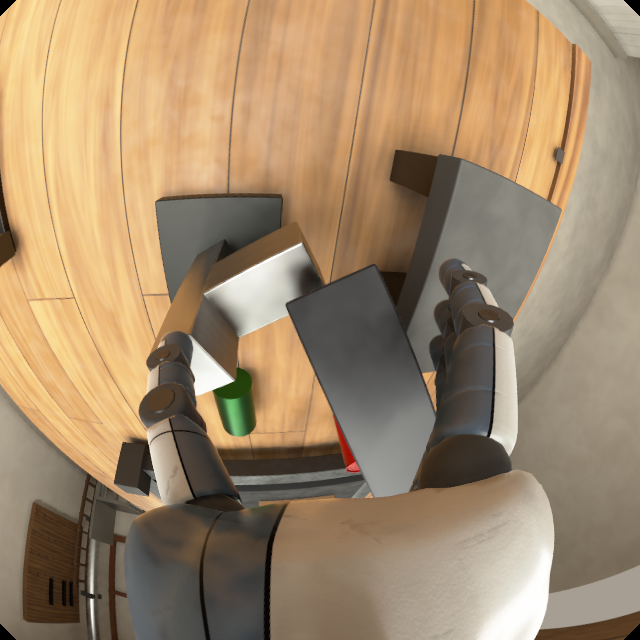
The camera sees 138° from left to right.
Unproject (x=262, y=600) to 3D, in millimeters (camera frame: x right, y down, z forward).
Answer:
(-6, 30, 17)

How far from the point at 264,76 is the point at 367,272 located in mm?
233

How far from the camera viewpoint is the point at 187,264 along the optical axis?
27.6 cm

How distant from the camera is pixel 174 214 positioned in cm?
23.8

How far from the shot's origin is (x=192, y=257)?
0.272 m

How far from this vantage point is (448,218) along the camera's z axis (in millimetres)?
156

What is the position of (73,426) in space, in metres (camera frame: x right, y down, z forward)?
(-0.689, 0.298, 0.471)

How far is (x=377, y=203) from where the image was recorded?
290 millimetres

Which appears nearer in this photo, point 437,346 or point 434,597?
point 434,597

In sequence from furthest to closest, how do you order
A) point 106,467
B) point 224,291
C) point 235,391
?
point 106,467 > point 235,391 > point 224,291

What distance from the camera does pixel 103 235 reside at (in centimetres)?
24.4

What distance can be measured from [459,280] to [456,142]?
27.9 centimetres

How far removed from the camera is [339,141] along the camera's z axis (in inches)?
9.42

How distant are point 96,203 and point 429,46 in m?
0.432

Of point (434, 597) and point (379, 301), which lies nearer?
point (434, 597)

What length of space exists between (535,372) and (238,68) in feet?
11.994

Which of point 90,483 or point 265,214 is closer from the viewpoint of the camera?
point 265,214

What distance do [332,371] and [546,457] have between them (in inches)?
159.57

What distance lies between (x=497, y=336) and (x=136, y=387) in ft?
1.783

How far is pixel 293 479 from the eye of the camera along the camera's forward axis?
1.860 feet

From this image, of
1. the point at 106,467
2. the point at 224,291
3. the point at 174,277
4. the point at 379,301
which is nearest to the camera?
the point at 379,301

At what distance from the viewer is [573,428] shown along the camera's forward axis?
1.955 metres

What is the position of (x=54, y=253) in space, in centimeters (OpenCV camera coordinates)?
(-37.3, -9.4, 23.1)
